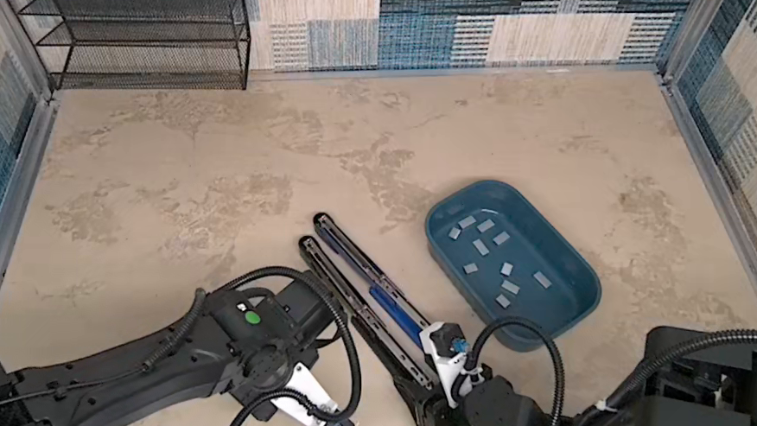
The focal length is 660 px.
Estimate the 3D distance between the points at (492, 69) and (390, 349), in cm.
61.3
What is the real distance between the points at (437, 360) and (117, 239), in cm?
52.9
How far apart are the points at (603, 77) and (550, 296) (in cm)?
50.2
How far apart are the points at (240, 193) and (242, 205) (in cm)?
2.7
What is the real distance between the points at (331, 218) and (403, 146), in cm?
20.7
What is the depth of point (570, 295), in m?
0.939
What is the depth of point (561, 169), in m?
1.108
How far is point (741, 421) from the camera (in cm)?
46.5
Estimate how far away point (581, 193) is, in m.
1.057
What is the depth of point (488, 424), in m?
0.665
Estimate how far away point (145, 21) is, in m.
1.167
